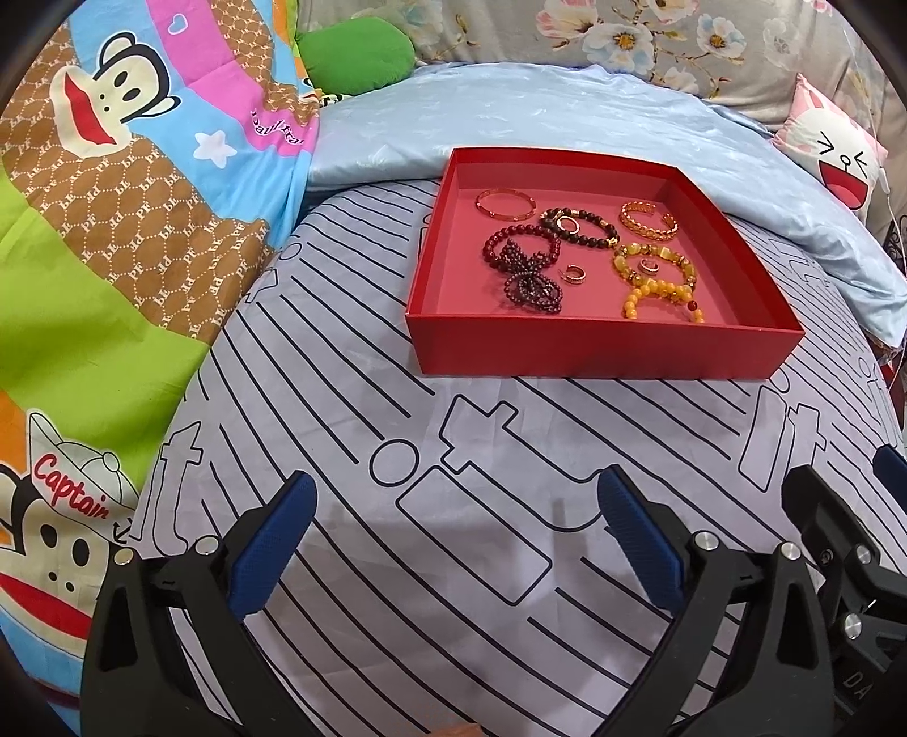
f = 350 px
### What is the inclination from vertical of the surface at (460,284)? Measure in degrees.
89

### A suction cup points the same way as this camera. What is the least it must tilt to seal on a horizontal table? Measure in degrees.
35

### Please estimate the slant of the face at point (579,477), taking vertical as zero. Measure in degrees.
90

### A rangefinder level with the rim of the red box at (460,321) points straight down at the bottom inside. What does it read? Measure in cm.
4.9

